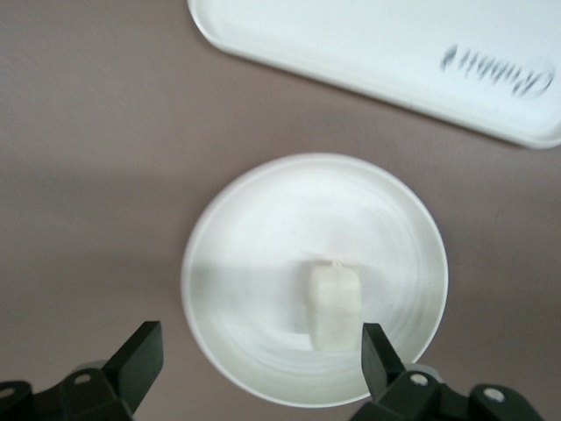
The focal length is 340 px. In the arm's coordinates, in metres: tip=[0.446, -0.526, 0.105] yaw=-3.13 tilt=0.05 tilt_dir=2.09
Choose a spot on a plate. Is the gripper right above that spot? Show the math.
Plate: pixel (255, 254)
Where the gripper would land: (267, 276)
Error right in the image: about -0.009 m
Error up in the image: about 0.018 m
Image right, in the arm's axes = (cos(yaw), sin(yaw)) = (cos(-3.13), sin(-3.13)) = (-1.000, -0.012)
Image up, in the arm's axes = (-sin(yaw), cos(yaw)) = (0.012, -1.000)
Move = error right * image right + error up * image up = -0.009 * (-1.000, -0.012) + 0.018 * (0.012, -1.000) = (0.009, -0.018) m
Target = tip + move = (0.446, -0.526) + (0.009, -0.018) = (0.455, -0.544) m
Length of the move = sqrt(0.009^2 + (-0.018)^2) = 0.02012 m
Lined up (within 0.02 m)? 0.02012 >= 0.02, so no
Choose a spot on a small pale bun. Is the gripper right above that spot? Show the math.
Small pale bun: pixel (333, 305)
Where the gripper would land: (267, 276)
Error right in the image: about 0.049 m
Error up in the image: about -0.018 m
Image right, in the arm's axes = (cos(yaw), sin(yaw)) = (cos(-3.13), sin(-3.13)) = (-1.000, -0.012)
Image up, in the arm's axes = (-sin(yaw), cos(yaw)) = (0.012, -1.000)
Move = error right * image right + error up * image up = 0.049 * (-1.000, -0.012) + (-0.018) * (0.012, -1.000) = (-0.049, 0.017) m
Target = tip + move = (0.446, -0.526) + (-0.049, 0.017) = (0.397, -0.509) m
Length of the move = sqrt((-0.049)^2 + 0.017^2) = 0.052 m
Lined up (within 0.02 m)? 0.052 >= 0.02, so no
